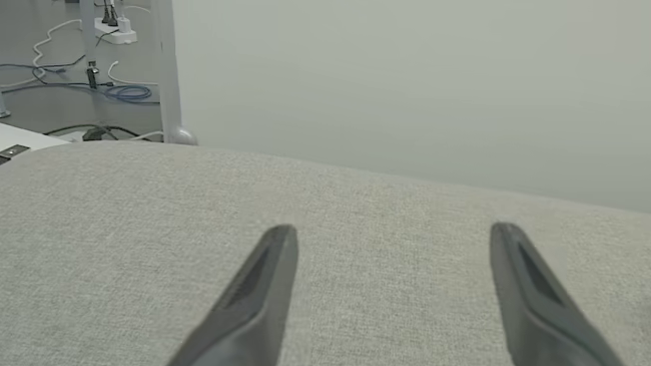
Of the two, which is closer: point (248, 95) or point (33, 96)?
point (248, 95)

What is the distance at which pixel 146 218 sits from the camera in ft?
1.12

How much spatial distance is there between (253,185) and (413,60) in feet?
1.01

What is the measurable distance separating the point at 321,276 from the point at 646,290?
216 millimetres

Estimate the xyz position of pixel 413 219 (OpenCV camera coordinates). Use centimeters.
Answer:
(6.6, 2.7, 36.0)

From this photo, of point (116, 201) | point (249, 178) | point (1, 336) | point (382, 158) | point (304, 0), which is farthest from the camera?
point (382, 158)

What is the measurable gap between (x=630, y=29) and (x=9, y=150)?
86.5cm

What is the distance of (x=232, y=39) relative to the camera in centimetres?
64.4

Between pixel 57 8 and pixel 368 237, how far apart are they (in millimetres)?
2226

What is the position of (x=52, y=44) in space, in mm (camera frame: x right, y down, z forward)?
(-909, -463, 1737)

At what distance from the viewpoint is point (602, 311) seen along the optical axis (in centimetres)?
28.0

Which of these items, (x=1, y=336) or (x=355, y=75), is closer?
(x=1, y=336)

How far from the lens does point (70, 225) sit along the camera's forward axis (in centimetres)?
33.5

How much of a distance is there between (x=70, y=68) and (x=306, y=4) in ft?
4.03

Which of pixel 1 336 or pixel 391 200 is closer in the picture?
pixel 1 336

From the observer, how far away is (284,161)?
1.453 feet

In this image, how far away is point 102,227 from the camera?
0.33 m

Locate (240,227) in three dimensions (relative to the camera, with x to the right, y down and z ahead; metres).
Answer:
(-0.056, 0.030, 0.336)

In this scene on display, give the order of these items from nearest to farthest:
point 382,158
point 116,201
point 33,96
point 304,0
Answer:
1. point 116,201
2. point 304,0
3. point 382,158
4. point 33,96

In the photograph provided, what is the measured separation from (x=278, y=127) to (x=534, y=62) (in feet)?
1.12

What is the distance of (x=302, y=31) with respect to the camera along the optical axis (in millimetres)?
617

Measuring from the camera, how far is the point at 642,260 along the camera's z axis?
0.34 meters

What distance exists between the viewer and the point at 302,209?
1.187 feet
